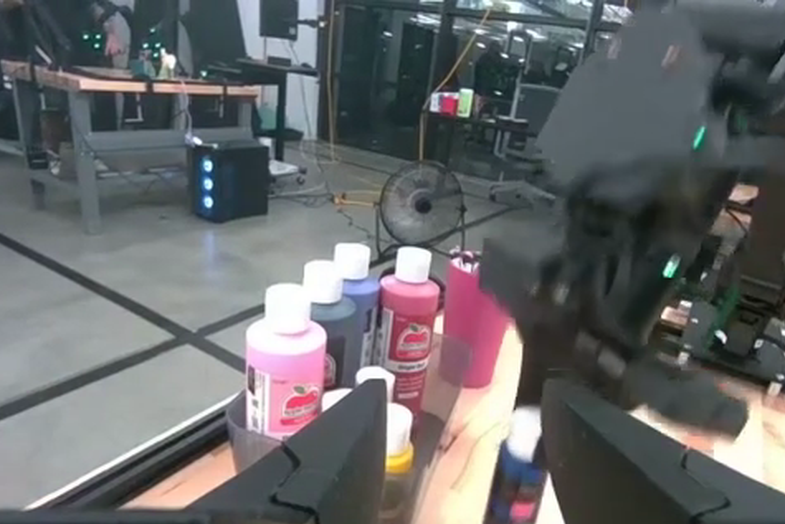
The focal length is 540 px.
Question: Determine whether the pink bottle near <285, 336> lies to the right or left of the gripper in image coordinates.
[1] right
[2] left
Answer: [2] left

Question: Does the white cap near <285, 295> lie more than 30cm away from the gripper's fingertips in a direct line?
[1] Yes
[2] No
Answer: [2] No

